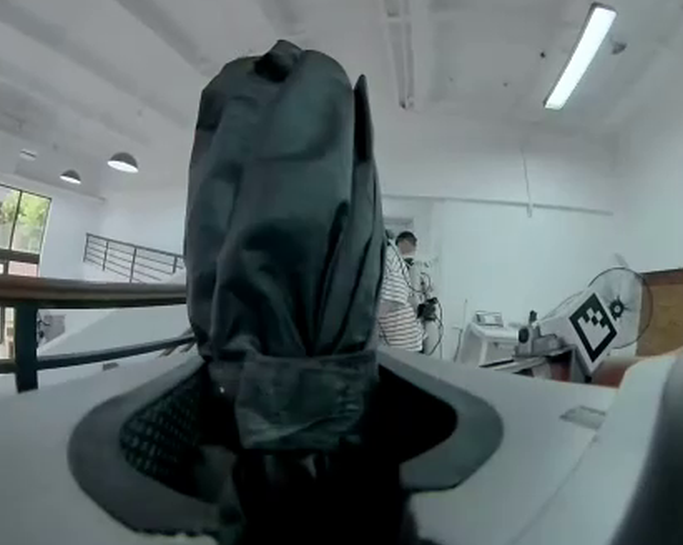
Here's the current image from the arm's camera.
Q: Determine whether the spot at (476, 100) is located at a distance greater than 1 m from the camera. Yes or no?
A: yes
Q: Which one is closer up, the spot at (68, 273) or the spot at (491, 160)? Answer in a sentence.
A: When the spot at (68, 273) and the spot at (491, 160) are compared by distance to the camera, the closer is the spot at (491, 160).
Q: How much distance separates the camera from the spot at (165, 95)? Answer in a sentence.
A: The distance between the lens and the spot at (165, 95) is 2.84 m.
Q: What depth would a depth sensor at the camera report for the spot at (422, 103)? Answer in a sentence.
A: The depth of the spot at (422, 103) is 2.98 m.
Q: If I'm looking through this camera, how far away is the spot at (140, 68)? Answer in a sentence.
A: The camera sees the spot at (140, 68) at a depth of 2.17 m.
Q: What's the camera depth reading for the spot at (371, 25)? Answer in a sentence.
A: The distance from the camera to the spot at (371, 25) is 1.93 m.
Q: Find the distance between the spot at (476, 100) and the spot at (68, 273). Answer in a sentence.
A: Going straight from the spot at (476, 100) to the spot at (68, 273) covers 9.45 m.
